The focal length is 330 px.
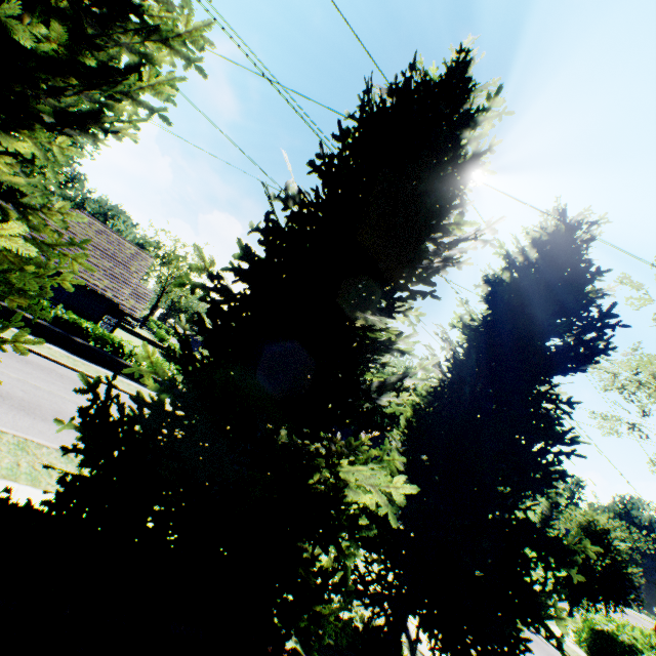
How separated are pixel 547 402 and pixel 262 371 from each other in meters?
7.09

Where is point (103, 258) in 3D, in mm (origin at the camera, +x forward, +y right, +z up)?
(22422, -15380, 4730)

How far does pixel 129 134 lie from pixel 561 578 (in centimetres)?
2301

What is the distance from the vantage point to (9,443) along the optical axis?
22.9 feet

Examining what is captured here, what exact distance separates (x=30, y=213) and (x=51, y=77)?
151 centimetres

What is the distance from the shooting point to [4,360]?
11562 millimetres

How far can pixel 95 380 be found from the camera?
3918mm

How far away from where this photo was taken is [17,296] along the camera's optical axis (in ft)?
13.9

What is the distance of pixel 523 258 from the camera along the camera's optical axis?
899cm

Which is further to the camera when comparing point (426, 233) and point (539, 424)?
point (539, 424)

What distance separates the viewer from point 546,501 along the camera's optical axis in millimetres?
71250

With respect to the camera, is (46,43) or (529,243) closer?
(46,43)

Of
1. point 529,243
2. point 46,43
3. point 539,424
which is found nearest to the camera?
point 46,43

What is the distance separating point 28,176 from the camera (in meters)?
4.24

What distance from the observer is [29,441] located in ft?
24.4

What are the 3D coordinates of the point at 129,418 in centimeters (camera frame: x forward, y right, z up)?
(402, -243, -111)

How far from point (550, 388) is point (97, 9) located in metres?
10.1

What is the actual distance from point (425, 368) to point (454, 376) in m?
4.27

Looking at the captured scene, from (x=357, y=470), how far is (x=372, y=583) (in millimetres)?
4301

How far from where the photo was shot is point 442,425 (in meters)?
7.25

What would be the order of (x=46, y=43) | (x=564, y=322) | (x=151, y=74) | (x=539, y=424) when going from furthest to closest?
1. (x=539, y=424)
2. (x=564, y=322)
3. (x=151, y=74)
4. (x=46, y=43)

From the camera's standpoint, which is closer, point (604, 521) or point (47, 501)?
point (47, 501)

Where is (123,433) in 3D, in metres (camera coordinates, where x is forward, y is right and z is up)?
(3.98, -2.48, -1.28)
